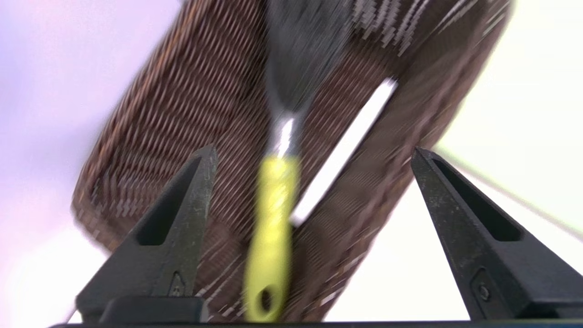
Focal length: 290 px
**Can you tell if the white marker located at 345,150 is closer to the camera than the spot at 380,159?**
no

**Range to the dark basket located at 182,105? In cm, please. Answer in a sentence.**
The camera is separated from the dark basket located at 182,105 by 24.7 cm.

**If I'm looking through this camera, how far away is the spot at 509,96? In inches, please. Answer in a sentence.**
The spot at 509,96 lies at roughly 10.3 in from the camera.

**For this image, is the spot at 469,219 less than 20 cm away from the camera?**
yes

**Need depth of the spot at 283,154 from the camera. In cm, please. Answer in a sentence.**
The spot at 283,154 appears at a camera distance of 22.5 cm.

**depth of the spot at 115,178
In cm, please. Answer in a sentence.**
In this image, the depth of the spot at 115,178 is roughly 23.2 cm.

